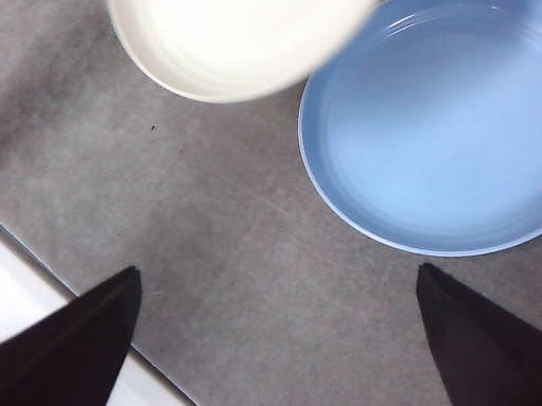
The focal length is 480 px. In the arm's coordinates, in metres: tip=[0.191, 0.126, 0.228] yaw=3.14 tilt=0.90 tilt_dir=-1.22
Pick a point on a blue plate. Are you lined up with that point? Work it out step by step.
Blue plate: at (455, 127)
Spot straight below the gripper: (411, 352)
Gap right in the image ≈ 0.047 m
Gap up in the image ≈ 0.142 m
Image right, in the arm's axes = (cos(yaw), sin(yaw)) = (cos(3.14), sin(3.14)) = (-1.000, 0.002)
Image up, in the arm's axes = (-sin(yaw), cos(yaw)) = (-0.002, -1.000)
Move = gap right × image right + gap up × image up = 0.047 × (-1.000, 0.002) + 0.142 × (-0.002, -1.000) = (-0.047, -0.142) m
Goal = tip + move = (0.191, 0.126) + (-0.047, -0.142) = (0.144, -0.016) m
Length of the move = √((-0.047)² + (-0.142)²) = 0.150 m
Lined up (within 0.02 m)? 0.150 ≥ 0.02, so no
